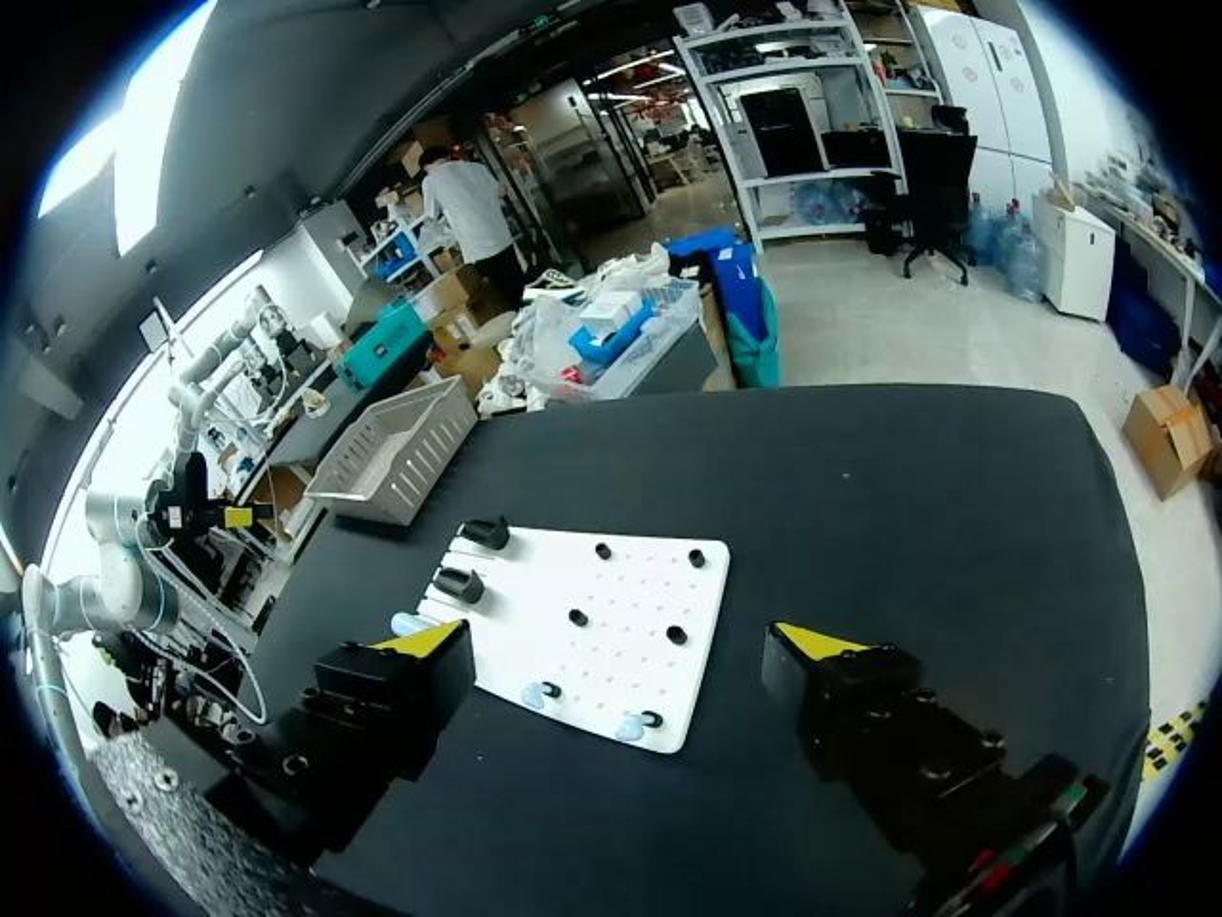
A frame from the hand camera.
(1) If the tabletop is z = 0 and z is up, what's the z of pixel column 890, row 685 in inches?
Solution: around 7.2 inches
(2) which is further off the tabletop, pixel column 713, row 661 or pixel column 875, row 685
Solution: pixel column 875, row 685
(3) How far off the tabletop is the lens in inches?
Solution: around 10.5 inches
